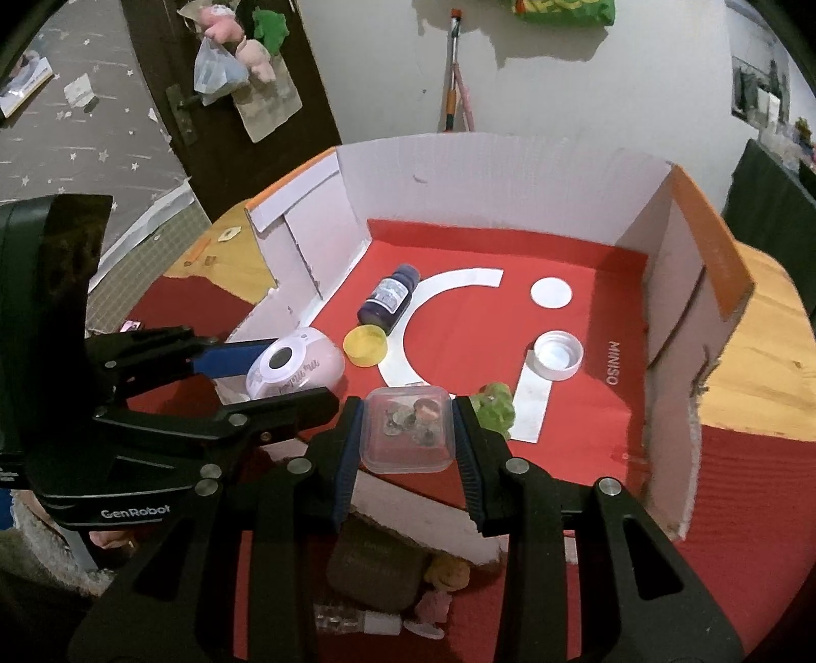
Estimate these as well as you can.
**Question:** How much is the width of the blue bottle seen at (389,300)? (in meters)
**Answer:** 0.027 meters

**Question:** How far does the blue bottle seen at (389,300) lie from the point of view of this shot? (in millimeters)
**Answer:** 221 millimeters

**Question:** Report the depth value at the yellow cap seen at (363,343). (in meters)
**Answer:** 0.217 meters

